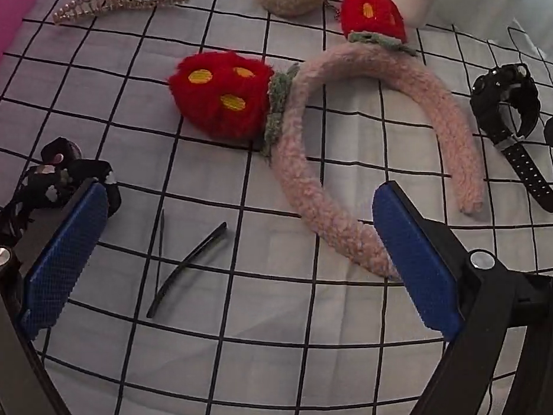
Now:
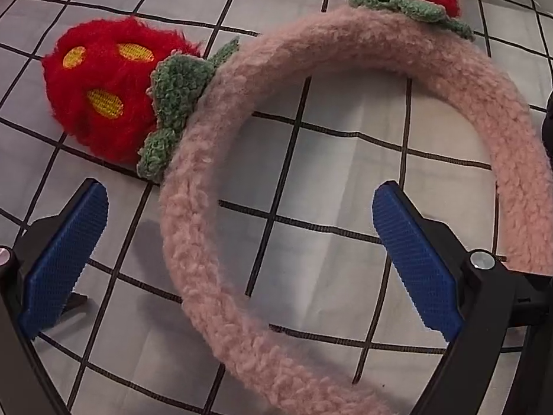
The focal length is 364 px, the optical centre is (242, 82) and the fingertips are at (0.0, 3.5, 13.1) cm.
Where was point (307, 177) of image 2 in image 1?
[337, 137]
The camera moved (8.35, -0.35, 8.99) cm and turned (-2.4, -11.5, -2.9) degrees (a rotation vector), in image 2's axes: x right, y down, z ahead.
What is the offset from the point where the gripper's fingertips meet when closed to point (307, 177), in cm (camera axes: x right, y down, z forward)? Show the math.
Same point in image 1: (337, 137)
Lens distortion: small
Corrected for the turn = (337, 137) rotated by (2.4, 11.5, 2.9) degrees = (417, 132)
Disparity in x = 417 - 307 = 110 px
Pixels from centre = 417 - 242 = 175 px
Depth = (focal length × move right - pixels from centre × move ahead) / disparity = (364 × 8.35 - 175 × 8.99) / 110 = (3039.4 - 1573.25) / 110 = 1466.15 / 110 = 13.3 cm
Right of the camera = (x - centre x) × depth / focal length = (307 - 242) × 13.3 / 364 = 2.4 cm
Down from the camera = (y - centre y) × depth / focal length = (177 - 82) × 13.3 / 364 = 3.5 cm
Offset = (right, down, depth) - fingertips = (2.4, 3.5, 13.3) - (0.0, 3.5, 13.1) = (2.4, 0.0, 0.2) cm
Would the fingertips close on that exact spot? maybe
